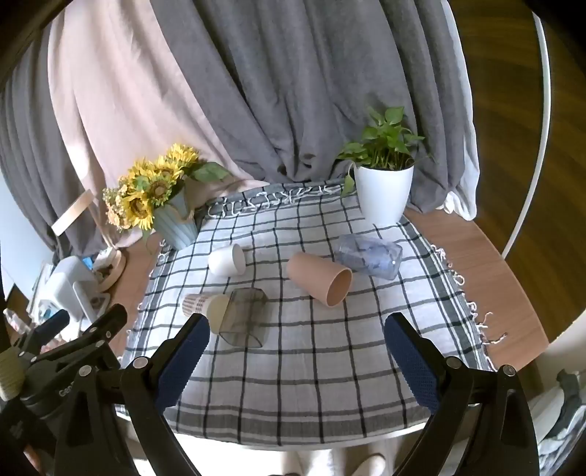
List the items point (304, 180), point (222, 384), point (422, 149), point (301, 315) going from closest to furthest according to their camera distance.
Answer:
point (222, 384)
point (301, 315)
point (422, 149)
point (304, 180)

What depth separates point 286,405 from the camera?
0.281 metres

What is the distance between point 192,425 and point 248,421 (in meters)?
0.103

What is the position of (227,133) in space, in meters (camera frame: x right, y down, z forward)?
(-0.201, -0.346, 0.572)

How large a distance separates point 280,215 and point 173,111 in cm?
42.6

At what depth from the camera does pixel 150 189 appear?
0.415m

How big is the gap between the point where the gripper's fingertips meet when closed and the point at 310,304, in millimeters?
286

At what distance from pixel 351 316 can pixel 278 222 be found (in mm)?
332

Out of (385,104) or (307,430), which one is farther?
(385,104)

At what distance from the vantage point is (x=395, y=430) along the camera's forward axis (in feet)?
0.723

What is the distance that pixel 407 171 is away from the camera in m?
0.415

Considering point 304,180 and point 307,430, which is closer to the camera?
point 307,430

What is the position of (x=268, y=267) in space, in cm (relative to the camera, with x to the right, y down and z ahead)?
(-6.0, 3.5, 49.3)

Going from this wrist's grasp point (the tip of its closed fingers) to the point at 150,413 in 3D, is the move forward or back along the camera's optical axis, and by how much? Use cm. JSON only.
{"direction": "back", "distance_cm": 8.8}

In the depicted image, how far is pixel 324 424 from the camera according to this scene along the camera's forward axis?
0.250 m

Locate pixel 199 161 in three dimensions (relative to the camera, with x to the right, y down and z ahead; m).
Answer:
(-0.274, -0.256, 0.562)

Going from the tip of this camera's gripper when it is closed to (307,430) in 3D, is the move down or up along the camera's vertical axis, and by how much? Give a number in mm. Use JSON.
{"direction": "down", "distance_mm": 217}

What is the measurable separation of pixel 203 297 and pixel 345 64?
603mm

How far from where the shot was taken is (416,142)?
18.61 inches

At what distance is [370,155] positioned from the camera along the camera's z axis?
0.438 meters

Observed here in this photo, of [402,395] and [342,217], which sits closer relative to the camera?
[402,395]

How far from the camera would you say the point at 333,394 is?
0.283 metres

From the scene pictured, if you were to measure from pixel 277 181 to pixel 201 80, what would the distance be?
378mm

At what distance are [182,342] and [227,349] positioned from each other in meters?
0.323

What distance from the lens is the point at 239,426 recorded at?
26.0cm

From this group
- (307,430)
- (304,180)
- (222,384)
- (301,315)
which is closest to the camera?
(307,430)

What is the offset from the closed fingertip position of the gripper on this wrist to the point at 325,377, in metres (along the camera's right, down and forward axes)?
(0.043, 0.155, 0.176)
